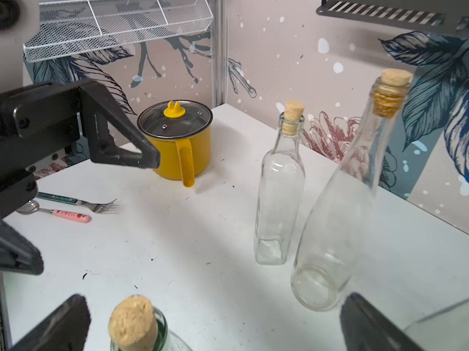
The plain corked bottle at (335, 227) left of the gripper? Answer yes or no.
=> no
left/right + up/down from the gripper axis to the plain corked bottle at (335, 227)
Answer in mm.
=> 130 right, 99 down
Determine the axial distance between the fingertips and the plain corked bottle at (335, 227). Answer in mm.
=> 160
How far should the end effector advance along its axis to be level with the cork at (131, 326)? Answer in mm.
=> 15
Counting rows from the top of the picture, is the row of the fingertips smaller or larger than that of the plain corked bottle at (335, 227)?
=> larger
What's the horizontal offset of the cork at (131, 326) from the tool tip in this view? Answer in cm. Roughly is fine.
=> 4 left
